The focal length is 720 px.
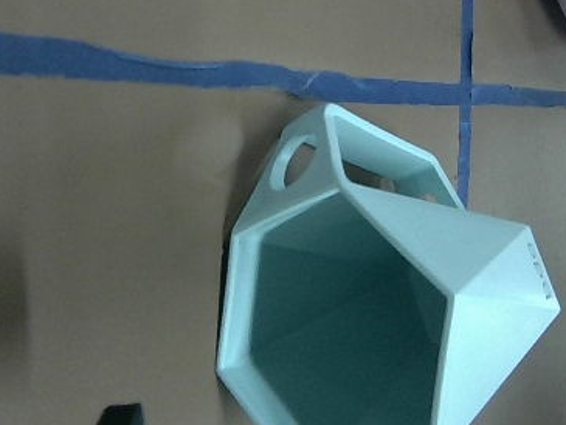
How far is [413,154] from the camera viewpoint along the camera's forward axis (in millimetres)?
260

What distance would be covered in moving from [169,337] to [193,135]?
0.190 ft

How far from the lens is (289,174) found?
0.778 ft

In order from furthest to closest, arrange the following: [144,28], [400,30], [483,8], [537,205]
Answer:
[537,205] → [483,8] → [400,30] → [144,28]

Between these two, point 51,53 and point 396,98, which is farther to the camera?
point 396,98

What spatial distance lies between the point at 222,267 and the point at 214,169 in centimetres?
3.0

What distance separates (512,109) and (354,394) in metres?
0.210

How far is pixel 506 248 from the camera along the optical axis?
0.229m

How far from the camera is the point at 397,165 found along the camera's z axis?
26.5cm

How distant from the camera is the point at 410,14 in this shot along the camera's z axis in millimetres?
292

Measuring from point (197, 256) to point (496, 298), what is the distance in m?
0.086

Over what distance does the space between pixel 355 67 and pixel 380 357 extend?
106 mm

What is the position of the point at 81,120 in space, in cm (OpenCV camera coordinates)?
(-5.0, -2.3, 18.0)

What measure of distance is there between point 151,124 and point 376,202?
0.065m

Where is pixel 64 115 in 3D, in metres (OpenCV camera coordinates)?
(-0.053, -0.024, 0.176)

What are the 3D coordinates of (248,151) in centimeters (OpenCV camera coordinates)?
(-1.1, -1.9, 22.6)

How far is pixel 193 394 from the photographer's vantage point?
0.715 feet

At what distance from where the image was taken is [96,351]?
0.624ft

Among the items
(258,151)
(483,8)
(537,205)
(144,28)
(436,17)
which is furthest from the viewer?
(537,205)

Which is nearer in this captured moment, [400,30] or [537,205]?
[400,30]

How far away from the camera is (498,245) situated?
0.225m

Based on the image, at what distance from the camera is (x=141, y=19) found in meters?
0.191

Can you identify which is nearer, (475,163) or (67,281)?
(67,281)
